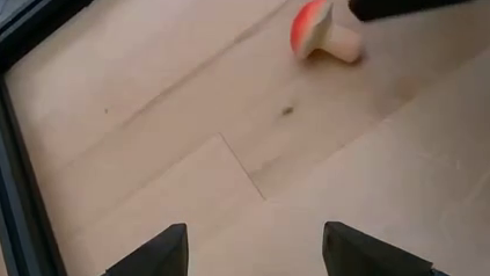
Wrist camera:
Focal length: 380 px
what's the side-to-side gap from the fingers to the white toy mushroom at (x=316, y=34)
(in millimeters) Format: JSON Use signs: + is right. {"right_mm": 38}
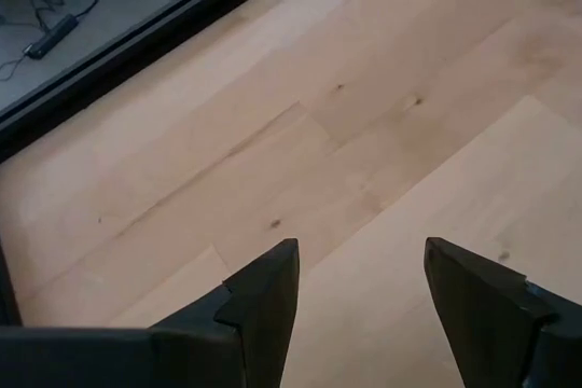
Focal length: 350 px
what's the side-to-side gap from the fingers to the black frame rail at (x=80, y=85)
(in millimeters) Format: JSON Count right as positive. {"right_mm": -191}
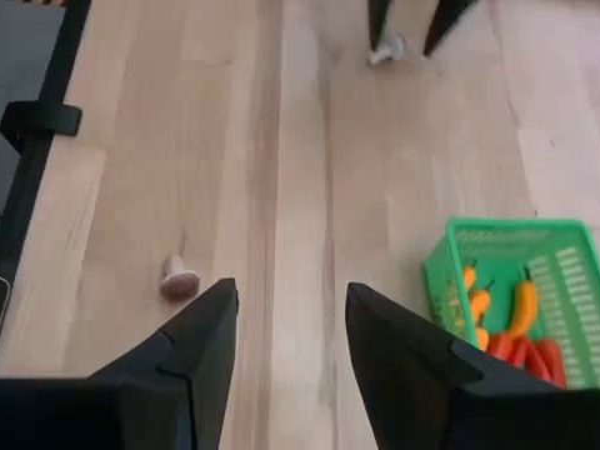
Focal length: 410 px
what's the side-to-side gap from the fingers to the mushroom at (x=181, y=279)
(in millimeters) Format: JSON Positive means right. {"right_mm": -62}
